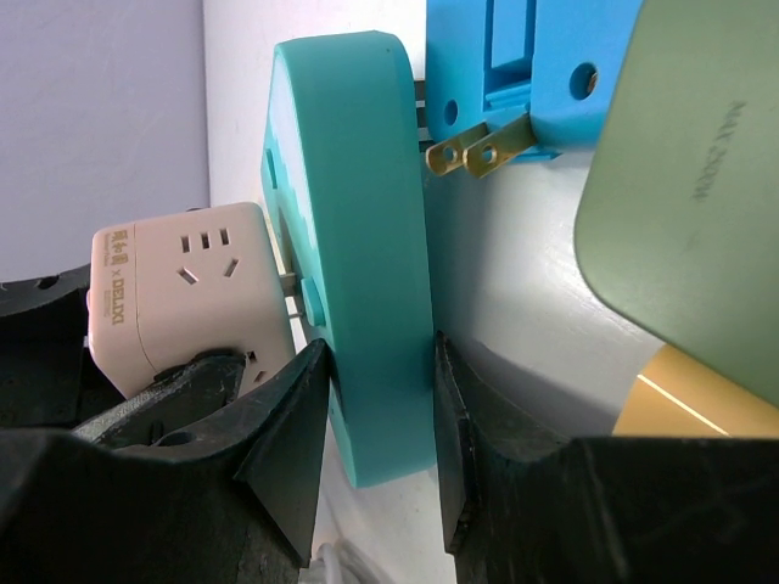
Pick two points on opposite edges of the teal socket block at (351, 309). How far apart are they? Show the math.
Physical size ~ 12.8 cm
Edges: (330, 35), (365, 485)
Size in pixels = sqrt((365 - 330)**2 + (485 - 35)**2) = 451 px
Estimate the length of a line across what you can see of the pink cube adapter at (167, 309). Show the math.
Physical size ~ 5.6 cm
Edges: (87, 324), (281, 290)
Size in pixels = sqrt((281 - 87)**2 + (324 - 290)**2) = 197 px
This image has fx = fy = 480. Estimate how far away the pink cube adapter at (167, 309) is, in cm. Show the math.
Depth = focal length * physical size / size in pixels = 480 * 5.6 / 197 = 13.6 cm
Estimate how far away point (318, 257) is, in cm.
12.0
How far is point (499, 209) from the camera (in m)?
0.124
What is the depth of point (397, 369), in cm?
13.6
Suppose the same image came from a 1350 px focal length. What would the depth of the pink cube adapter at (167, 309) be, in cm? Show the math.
Depth = focal length * physical size / size in pixels = 1350 * 5.6 / 197 = 38.4 cm
